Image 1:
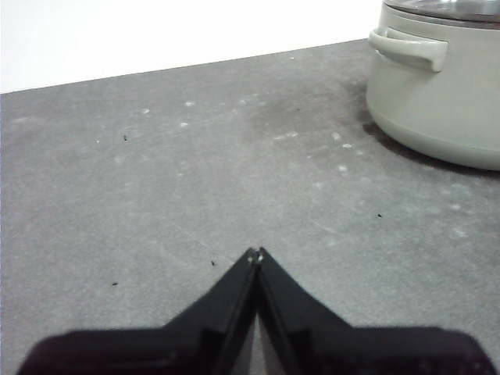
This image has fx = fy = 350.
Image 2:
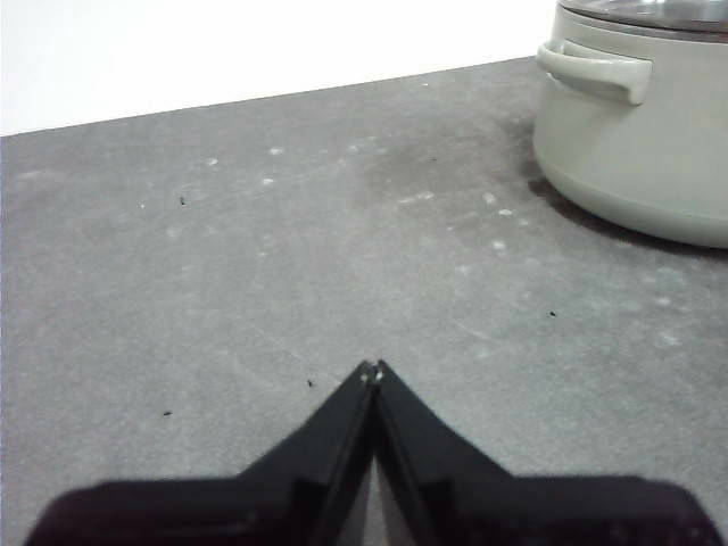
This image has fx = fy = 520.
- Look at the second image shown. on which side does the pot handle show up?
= right
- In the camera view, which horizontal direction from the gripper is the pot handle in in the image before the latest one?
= right
